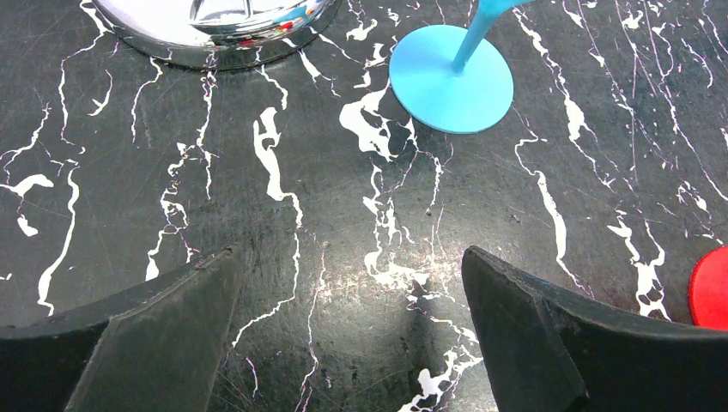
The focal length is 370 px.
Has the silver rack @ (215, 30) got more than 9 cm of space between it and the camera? yes
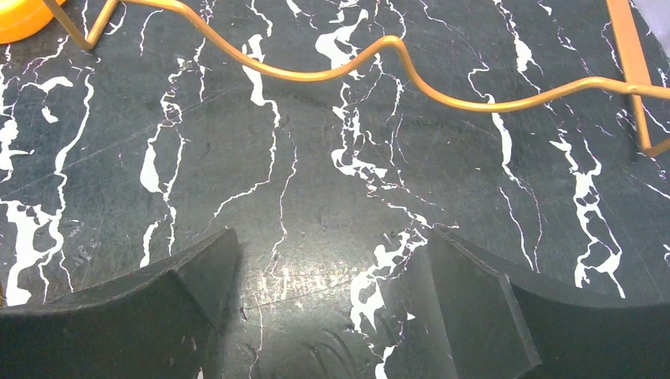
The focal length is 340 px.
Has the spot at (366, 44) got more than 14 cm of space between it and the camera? yes
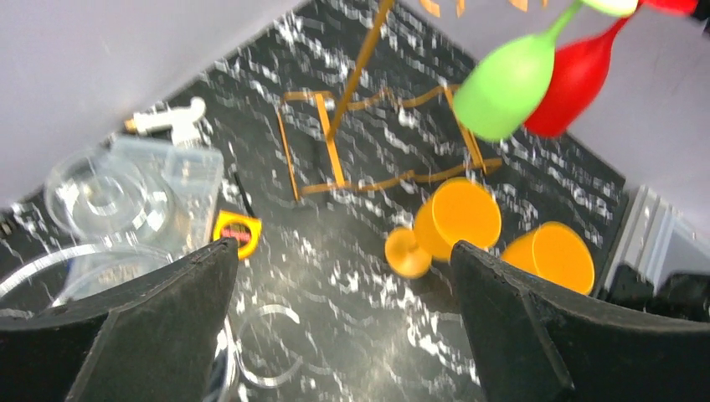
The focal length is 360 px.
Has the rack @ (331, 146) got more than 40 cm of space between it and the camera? yes
